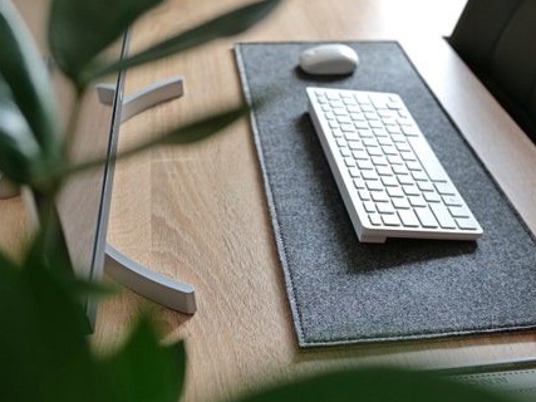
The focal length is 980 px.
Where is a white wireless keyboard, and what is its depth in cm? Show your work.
Pixel: (387, 168)
Edges: (318, 88), (447, 239)
Size in pixels = √((447 - 318)² + (239 - 88)²) = 199 px
True size ≈ 23.9 cm
Depth = focal length · true size / size in pixels = 980 · 23.9 / 199 = 117.7 cm
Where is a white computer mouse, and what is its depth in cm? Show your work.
Pixel: (329, 59)
Edges: (299, 60), (357, 59)
Size in pixels = √((357 - 299)² + (60 - 59)²) = 58 px
True size ≈ 8.4 cm
Depth = focal length · true size / size in pixels = 980 · 8.4 / 58 = 141.9 cm
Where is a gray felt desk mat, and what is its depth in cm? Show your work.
Pixel: (391, 268)
Edges: (235, 52), (514, 331)
Size in pixels = √((514 - 235)² + (331 - 52)²) = 395 px
True size ≈ 43.3 cm
Depth = focal length · true size / size in pixels = 980 · 43.3 / 395 = 107.4 cm
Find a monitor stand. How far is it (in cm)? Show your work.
Pixel: (119, 260)
Edges: (139, 92), (157, 303)
Size in pixels = √((157 - 139)² + (303 - 92)²) = 212 px
True size ≈ 22.1 cm
Depth = focal length · true size / size in pixels = 980 · 22.1 / 212 = 102.2 cm
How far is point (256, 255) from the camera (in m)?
1.080
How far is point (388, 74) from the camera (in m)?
1.457
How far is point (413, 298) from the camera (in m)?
1.027
